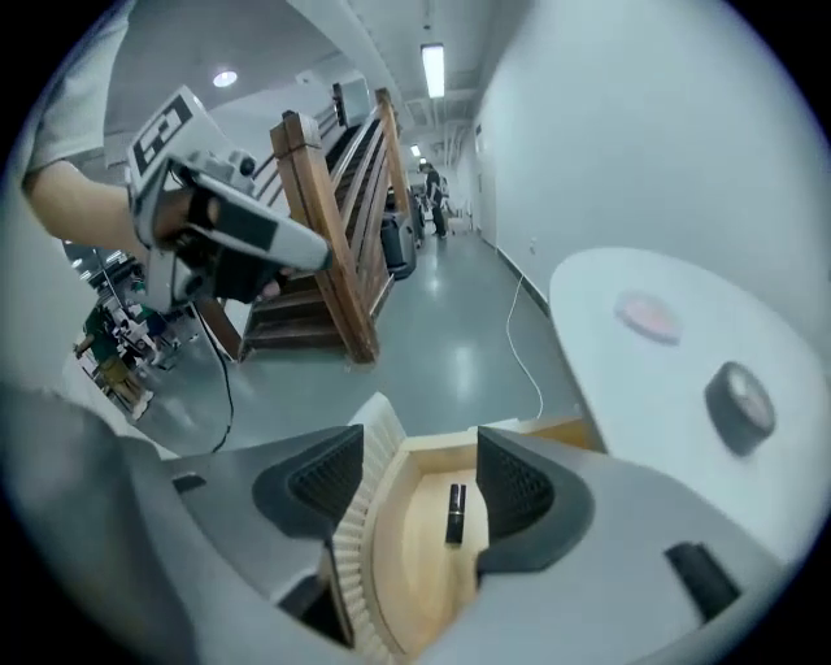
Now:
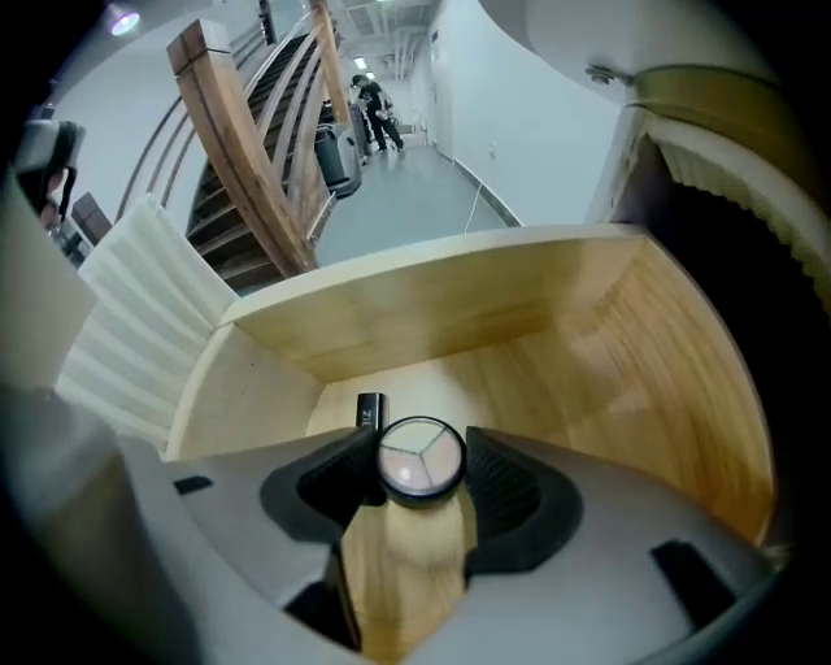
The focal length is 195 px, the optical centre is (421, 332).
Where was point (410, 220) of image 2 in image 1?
[459, 308]
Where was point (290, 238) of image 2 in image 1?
[360, 319]
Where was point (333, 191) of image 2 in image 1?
[391, 273]
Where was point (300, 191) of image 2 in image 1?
[367, 274]
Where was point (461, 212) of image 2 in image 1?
[504, 302]
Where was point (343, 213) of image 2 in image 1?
[400, 294]
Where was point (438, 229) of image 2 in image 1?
[483, 318]
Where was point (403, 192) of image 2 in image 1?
[452, 279]
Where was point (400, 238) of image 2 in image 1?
[450, 325]
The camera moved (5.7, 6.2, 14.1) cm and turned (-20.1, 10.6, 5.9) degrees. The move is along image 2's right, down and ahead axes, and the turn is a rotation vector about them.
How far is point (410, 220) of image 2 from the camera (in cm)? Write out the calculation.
Same point in image 1: (459, 308)
Lens distortion: too large to triangulate
Depth ≈ 133.8 cm
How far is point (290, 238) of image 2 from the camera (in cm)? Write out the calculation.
Same point in image 1: (360, 319)
Lens distortion: too large to triangulate
Depth ≈ 74.9 cm
